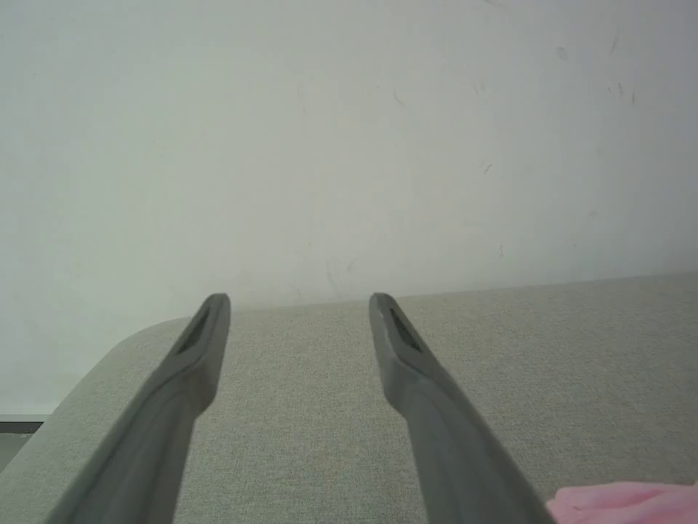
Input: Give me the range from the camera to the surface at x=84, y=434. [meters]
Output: ~0.280 m
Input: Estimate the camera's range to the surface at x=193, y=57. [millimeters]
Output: ~440 mm
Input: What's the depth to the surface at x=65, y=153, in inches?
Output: ~18.7 in
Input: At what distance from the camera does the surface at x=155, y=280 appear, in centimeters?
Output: ~57.7 cm
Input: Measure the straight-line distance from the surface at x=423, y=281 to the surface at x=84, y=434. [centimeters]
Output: ~48.1 cm
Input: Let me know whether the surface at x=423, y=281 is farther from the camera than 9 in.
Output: Yes
